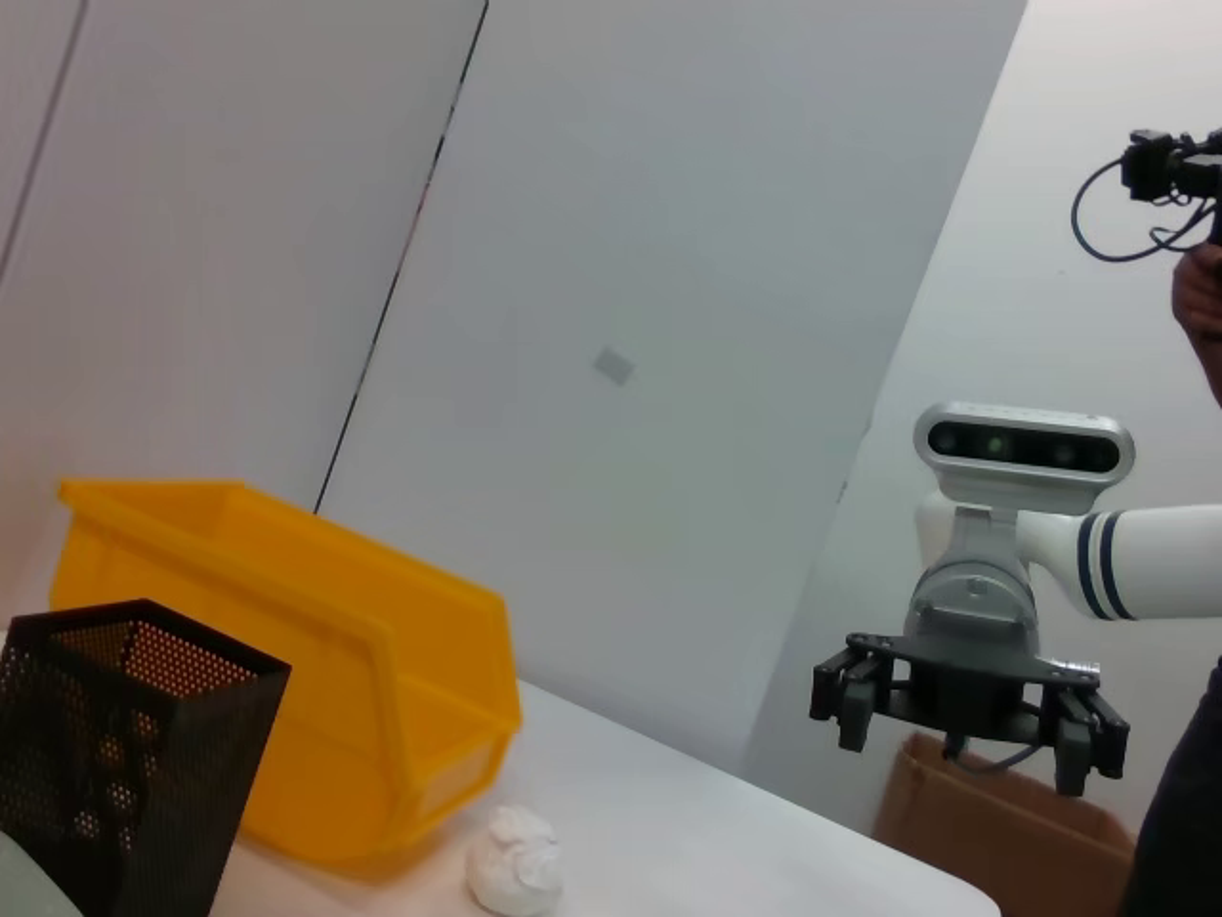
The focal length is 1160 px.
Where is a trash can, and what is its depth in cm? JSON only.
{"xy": [188, 774], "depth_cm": 39.6}
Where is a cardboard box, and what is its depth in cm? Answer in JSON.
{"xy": [1011, 830], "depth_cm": 225.7}
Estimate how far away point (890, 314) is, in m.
0.88
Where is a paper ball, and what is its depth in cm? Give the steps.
Pixel: (514, 860)
Edge pixels: (468, 861), (560, 861)
Span in pixels = 560 - 468 = 92 px
True span ≈ 4.3 cm
Distance = focal length * true span / span in pixels = 1160 * 4.3 / 92 = 54.2 cm
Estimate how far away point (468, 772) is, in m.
0.57
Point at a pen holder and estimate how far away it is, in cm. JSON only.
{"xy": [125, 765], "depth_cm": 38.0}
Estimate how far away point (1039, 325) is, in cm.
232.6
